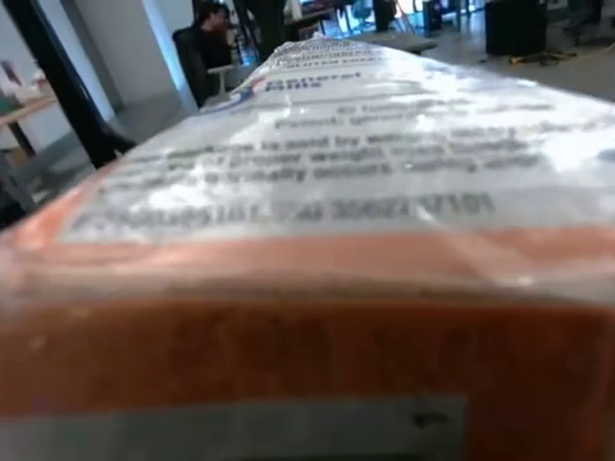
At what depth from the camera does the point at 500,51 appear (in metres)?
4.519

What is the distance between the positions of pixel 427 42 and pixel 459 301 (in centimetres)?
127.1

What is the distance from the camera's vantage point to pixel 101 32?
18.619ft

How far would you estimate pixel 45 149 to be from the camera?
3.003m

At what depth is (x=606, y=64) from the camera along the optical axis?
11.498 ft

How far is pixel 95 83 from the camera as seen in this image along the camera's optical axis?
19.011 ft

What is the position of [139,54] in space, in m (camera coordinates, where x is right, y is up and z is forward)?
(-2.352, 2.465, 5.791)

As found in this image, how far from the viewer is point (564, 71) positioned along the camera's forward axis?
3626mm

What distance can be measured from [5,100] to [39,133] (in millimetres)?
493

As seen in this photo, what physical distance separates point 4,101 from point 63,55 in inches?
101.47

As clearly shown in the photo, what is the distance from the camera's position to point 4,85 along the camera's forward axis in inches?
111.17

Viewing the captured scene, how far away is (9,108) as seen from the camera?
2.674m

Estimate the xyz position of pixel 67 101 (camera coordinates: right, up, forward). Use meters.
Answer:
(-0.402, 0.216, 0.692)

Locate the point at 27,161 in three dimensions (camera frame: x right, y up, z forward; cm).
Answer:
(-195.8, 48.0, 289.1)

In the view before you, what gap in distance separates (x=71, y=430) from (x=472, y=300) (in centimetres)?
4.0

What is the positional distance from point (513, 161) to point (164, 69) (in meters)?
6.513

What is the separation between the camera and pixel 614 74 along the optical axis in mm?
3265
